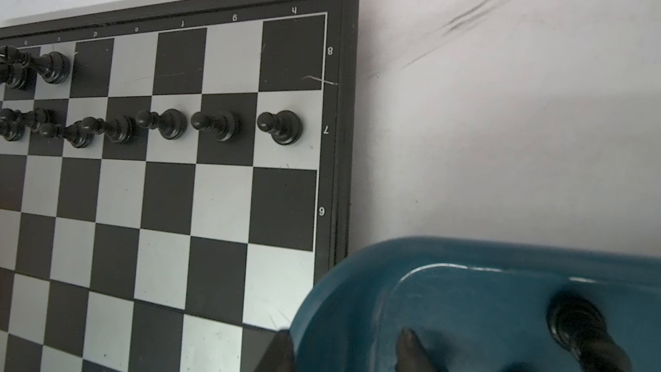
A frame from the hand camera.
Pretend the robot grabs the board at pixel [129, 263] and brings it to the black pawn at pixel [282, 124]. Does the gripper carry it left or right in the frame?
right

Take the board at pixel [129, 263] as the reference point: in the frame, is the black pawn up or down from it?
up

